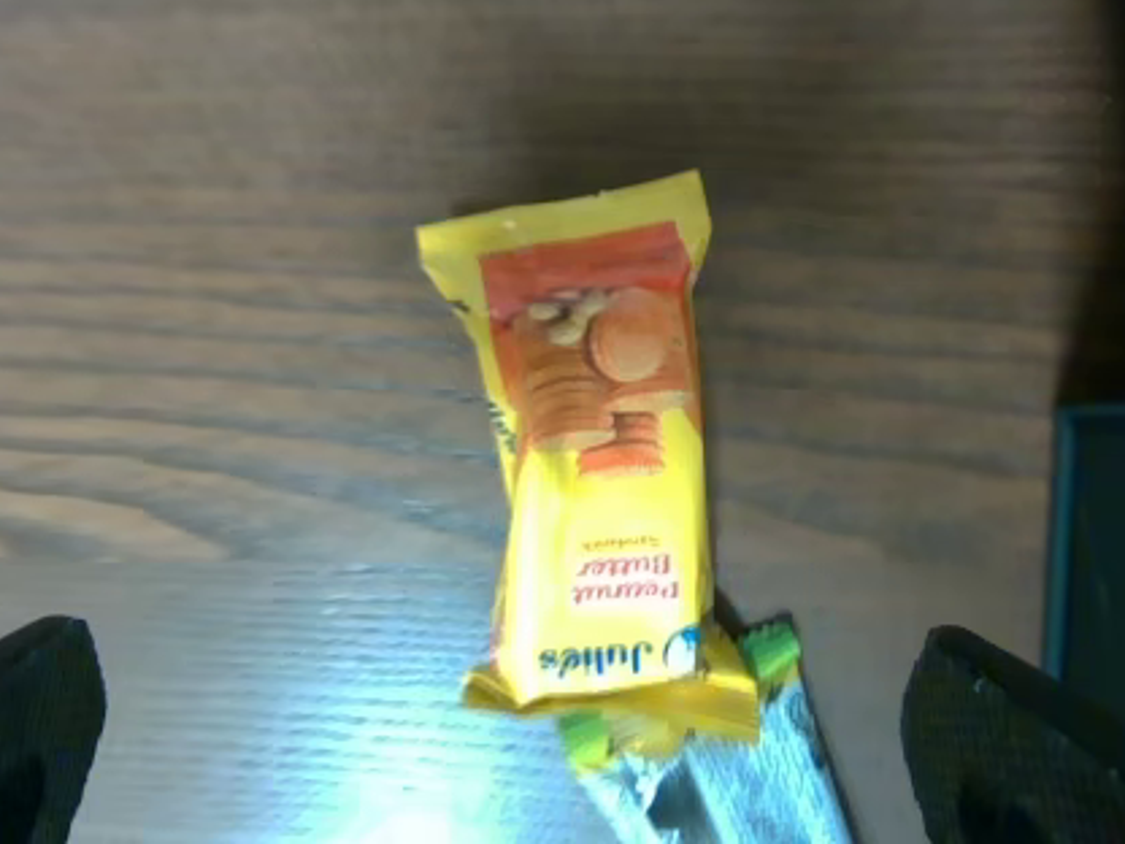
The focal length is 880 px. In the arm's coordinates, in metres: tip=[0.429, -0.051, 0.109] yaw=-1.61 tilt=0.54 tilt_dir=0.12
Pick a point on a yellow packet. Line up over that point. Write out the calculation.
Yellow packet: at (563, 274)
Spot straight below the gripper: (532, 550)
Offset right in the picture: about 0.007 m
Offset up in the picture: about 0.059 m
Picture right, in the arm's axes = (cos(yaw), sin(yaw)) = (cos(-1.61), sin(-1.61)) = (-0.039, -0.999)
Picture up, in the arm's axes = (-sin(yaw), cos(yaw)) = (0.999, -0.039)
Move = offset right * picture right + offset up * picture up = 0.007 * (-0.039, -0.999) + 0.059 * (0.999, -0.039) = (0.059, -0.009) m
Goal = tip + move = (0.429, -0.051) + (0.059, -0.009) = (0.488, -0.060) m
Length of the move = sqrt(0.059^2 + (-0.009)^2) = 0.060 m
Lined up already (within 0.02 m)? 0.060 >= 0.02, so no
